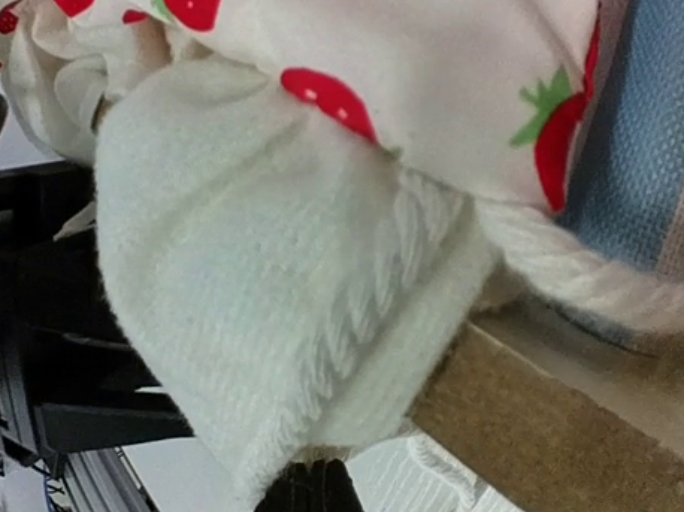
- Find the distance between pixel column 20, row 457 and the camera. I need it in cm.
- About 14.8 cm from the camera.
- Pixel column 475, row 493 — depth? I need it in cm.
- Around 16.9 cm.
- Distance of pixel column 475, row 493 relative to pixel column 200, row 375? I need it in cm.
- Looks like 13.1 cm.
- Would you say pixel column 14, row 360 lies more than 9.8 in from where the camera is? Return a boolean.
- false
